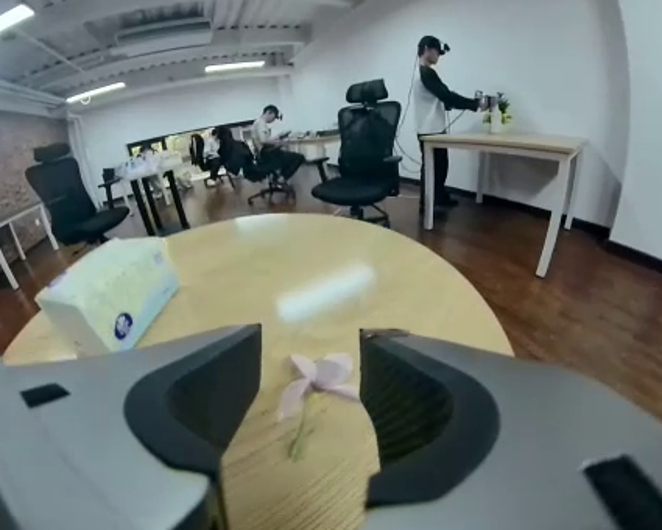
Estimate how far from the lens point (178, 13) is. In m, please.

1.654

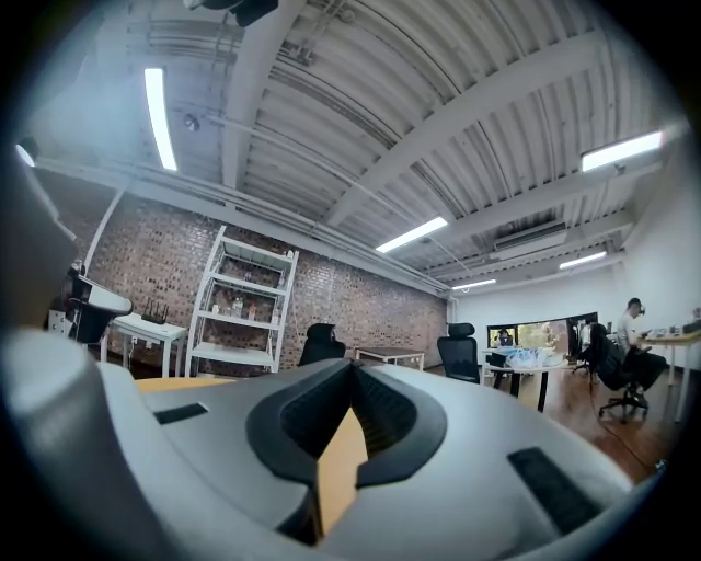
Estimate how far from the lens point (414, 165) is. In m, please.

1.705

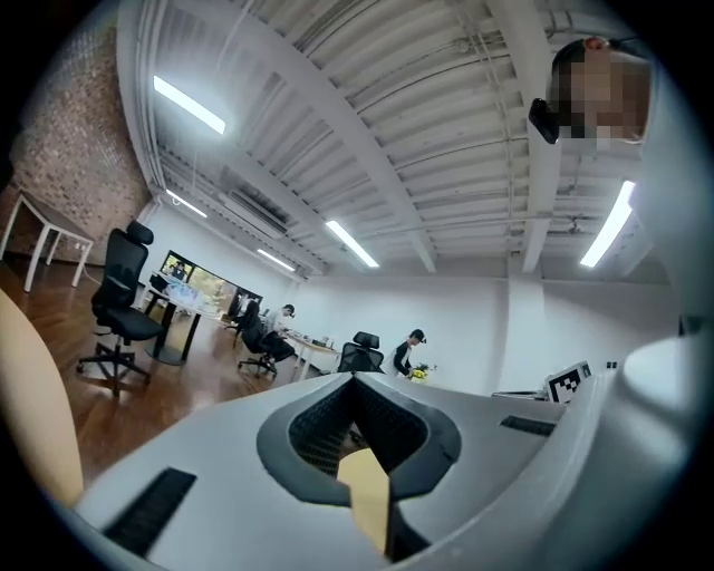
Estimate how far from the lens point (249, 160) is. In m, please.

1.953

